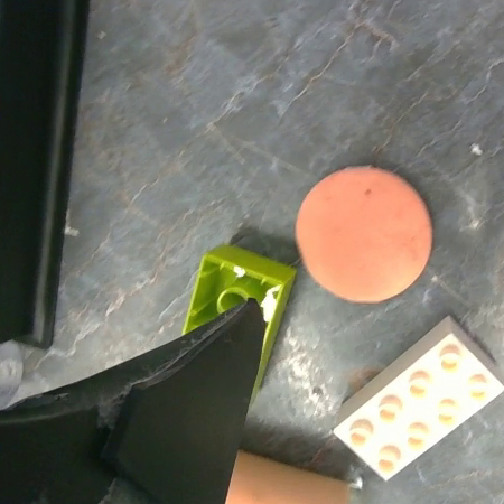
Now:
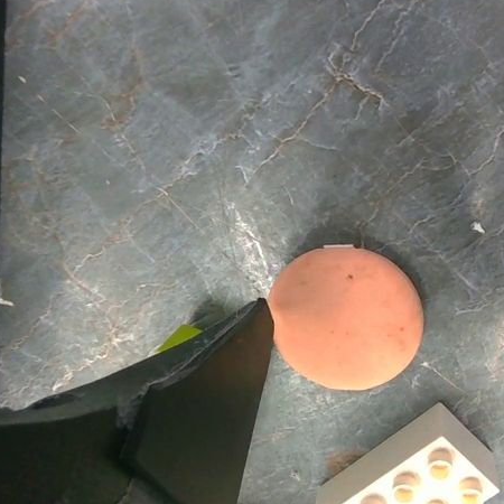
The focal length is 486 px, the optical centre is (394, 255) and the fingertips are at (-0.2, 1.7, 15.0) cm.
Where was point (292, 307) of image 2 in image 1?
[318, 223]
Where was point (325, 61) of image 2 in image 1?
[346, 10]
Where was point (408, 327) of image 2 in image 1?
[419, 237]
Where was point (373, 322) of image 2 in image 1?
[388, 232]
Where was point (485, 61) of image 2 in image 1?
[476, 6]
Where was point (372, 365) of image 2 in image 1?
[387, 275]
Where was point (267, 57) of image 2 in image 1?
[299, 9]
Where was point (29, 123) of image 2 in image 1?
[104, 72]
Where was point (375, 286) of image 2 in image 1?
[389, 202]
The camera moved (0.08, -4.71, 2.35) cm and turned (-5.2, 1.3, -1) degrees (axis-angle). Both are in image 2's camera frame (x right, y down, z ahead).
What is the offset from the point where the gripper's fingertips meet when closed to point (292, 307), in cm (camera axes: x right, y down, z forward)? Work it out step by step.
In image 1: (318, 223)
Lens distortion: small
Corrected for the turn = (318, 223) rotated by (5.2, -1.3, 1) degrees = (307, 177)
Shift in y = 177 - 307 = -130 px
Pixels from centre = 177 - 255 = -78 px
Depth = (focal length × move down - pixels from centre × move ahead) / shift = (486 × (-4.71) - (-78) × 2.35) / (-130) = (-2289.06 - (-183.3)) / (-130) = -2105.76 / (-130) = 16.2 cm
Right of the camera = (x - centre x) × depth / focal length = (292 - 394) × 16.2 / 486 = -3.4 cm
Down from the camera = (y - centre y) × depth / focal length = (307 - 255) × 16.2 / 486 = 1.7 cm
Offset = (right, down, depth) - fingertips = (-3.4, 1.7, 16.2) - (-0.2, 1.7, 15.0) = (-3.2, 0.0, 1.2) cm
Between the fingers? maybe
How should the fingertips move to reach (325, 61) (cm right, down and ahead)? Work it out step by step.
In image 1: (346, 10)
Lens distortion: small
Corrected for the turn = (346, 10) rotated by (5.2, -1.3, 1) degrees = (337, -50)
Shift in y = -50 - 61 = -111 px
Pixels from centre = -50 - 255 = -305 px
Depth = (focal length × move down - pixels from centre × move ahead) / shift = (486 × (-4.71) - (-305) × 2.35) / (-111) = (-2289.06 - (-716.75)) / (-111) = -1572.31 / (-111) = 14.2 cm
Right of the camera = (x - centre x) × depth / focal length = (325 - 394) × 14.2 / 486 = -2.0 cm
Down from the camera = (y - centre y) × depth / focal length = (61 - 255) × 14.2 / 486 = -5.7 cm
Offset = (right, down, depth) - fingertips = (-2.0, -5.7, 14.2) - (-0.2, 1.7, 15.0) = (-1.8, -7.4, -0.8) cm
Between the fingers? no
